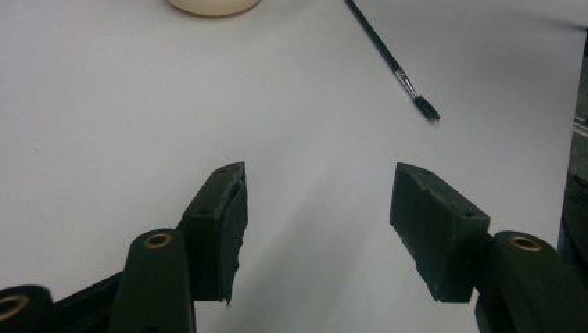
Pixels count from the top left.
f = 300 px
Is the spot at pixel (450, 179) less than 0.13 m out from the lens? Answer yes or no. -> No
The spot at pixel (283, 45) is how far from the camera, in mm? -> About 261 mm
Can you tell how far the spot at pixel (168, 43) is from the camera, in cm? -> About 25.1 cm
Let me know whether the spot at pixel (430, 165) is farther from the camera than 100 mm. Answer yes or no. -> Yes
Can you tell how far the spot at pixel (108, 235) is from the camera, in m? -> About 0.167 m
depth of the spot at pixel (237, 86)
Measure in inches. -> About 9.1 in
